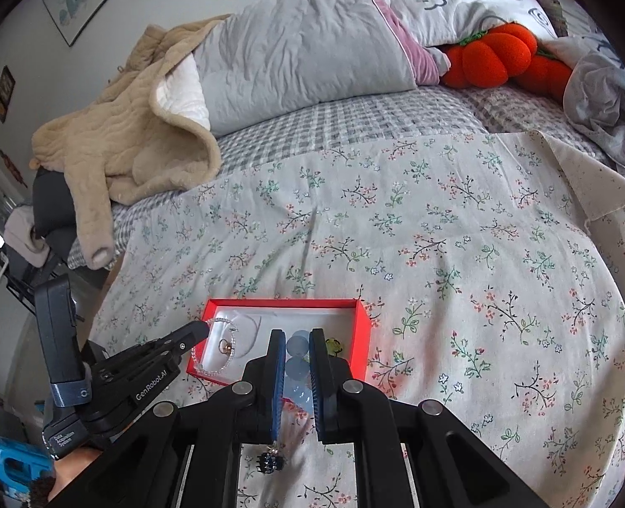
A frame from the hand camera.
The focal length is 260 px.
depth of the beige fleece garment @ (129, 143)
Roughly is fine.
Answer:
Looks like 74 cm.
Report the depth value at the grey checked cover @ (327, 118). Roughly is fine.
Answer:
55 cm from the camera.
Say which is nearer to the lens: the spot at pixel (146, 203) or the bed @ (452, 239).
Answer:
The bed @ (452, 239).
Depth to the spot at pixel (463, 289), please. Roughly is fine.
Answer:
Its depth is about 24 cm.
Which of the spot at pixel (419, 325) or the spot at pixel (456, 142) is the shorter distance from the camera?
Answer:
Going with the spot at pixel (419, 325).
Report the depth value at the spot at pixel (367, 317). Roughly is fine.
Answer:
Close to 24 cm.
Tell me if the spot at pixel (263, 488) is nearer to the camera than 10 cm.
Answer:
no
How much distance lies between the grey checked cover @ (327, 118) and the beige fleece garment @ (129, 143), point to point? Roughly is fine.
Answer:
It comes to 76 cm.
